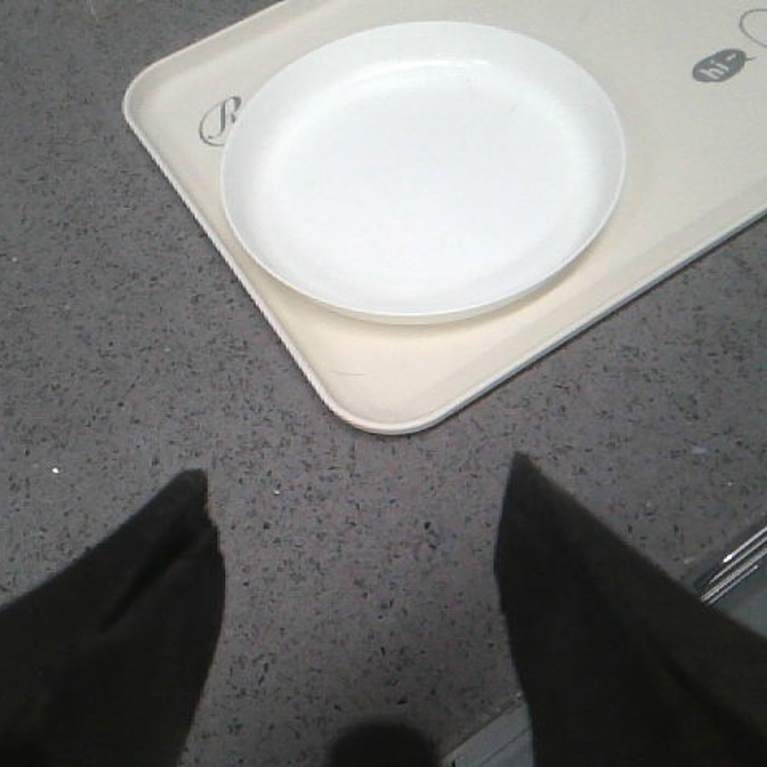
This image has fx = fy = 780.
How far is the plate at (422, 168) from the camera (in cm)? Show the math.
Physical size ≈ 18.1 cm
Edges: (222, 172), (622, 172)
Size in pixels = 622 − 222 = 400 px
Distance = focal length × physical size / size in pixels = 780 × 18.1 / 400 = 35.3 cm
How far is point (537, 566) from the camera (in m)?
0.104
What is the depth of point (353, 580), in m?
0.278
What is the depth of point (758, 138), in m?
0.364
